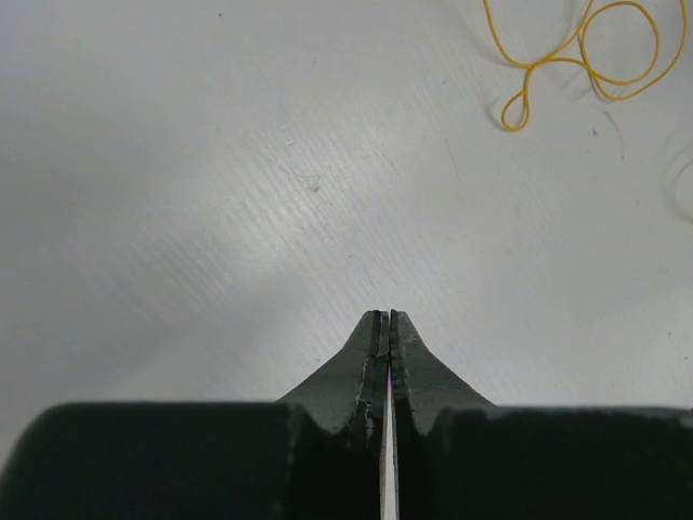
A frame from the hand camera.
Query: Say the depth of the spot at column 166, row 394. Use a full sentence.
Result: The spot at column 166, row 394 sits 8.3 inches from the camera.
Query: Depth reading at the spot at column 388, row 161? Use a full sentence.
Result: From the viewpoint of this photo, the spot at column 388, row 161 is 9.2 inches away.
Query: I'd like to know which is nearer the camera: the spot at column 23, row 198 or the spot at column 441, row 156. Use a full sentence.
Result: Of the two, the spot at column 23, row 198 and the spot at column 441, row 156, the one nearest the camera is the spot at column 23, row 198.
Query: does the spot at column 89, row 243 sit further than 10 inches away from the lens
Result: No.
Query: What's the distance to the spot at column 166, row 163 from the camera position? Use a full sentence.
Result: The camera's distance to the spot at column 166, row 163 comes out to 8.0 inches.
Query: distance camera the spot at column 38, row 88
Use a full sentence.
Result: The camera sees the spot at column 38, row 88 at a depth of 7.4 inches.
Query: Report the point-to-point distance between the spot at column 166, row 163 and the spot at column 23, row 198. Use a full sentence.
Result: The distance from the spot at column 166, row 163 to the spot at column 23, row 198 is 2.0 inches.
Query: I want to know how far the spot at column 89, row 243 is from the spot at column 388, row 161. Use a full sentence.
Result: A straight line from the spot at column 89, row 243 to the spot at column 388, row 161 would be 5.3 inches long.
